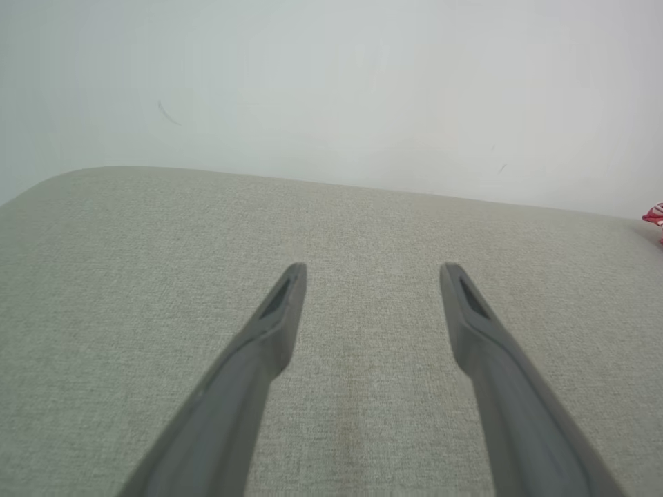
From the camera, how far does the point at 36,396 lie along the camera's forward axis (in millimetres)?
187

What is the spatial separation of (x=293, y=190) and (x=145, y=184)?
0.512 ft

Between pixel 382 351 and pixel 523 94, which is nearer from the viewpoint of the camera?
pixel 382 351

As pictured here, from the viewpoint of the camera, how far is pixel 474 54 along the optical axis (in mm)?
467

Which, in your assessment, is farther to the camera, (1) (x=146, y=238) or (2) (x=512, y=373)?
(1) (x=146, y=238)

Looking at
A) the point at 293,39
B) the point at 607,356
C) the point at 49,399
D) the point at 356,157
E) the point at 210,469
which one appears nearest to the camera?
the point at 210,469

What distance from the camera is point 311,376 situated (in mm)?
201

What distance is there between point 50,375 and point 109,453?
6.2 centimetres

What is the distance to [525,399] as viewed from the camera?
0.06m

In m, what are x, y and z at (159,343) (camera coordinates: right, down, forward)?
(-0.103, 0.057, 0.214)

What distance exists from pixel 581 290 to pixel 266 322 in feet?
1.00

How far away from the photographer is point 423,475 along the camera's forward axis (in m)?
0.16

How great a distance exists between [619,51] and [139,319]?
704 millimetres

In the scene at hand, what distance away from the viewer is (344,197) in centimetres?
39.0

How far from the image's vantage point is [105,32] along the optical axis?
0.47m

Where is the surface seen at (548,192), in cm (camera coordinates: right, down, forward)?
(40.6, -10.6, 58.7)

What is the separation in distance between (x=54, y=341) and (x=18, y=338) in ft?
0.07

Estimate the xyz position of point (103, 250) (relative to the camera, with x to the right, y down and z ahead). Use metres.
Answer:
(-0.179, 0.002, 0.279)

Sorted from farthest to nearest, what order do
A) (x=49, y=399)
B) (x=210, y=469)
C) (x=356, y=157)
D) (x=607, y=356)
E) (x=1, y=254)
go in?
(x=356, y=157) > (x=1, y=254) > (x=607, y=356) > (x=49, y=399) > (x=210, y=469)

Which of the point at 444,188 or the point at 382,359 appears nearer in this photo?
the point at 382,359

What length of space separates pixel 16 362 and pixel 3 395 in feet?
0.07

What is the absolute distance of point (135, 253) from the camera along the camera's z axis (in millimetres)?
277

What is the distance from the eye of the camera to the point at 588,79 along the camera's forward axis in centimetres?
47.8
